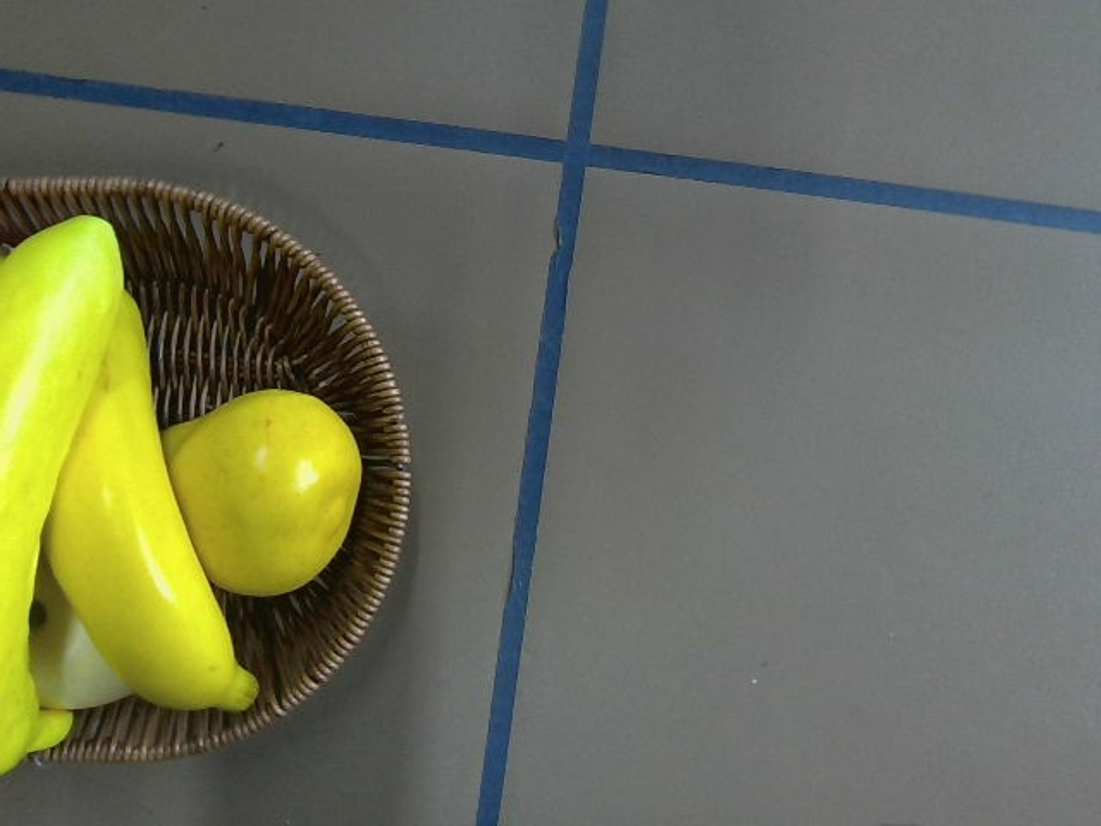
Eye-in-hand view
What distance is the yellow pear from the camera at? 27.7 cm
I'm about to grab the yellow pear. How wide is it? 6.4 cm
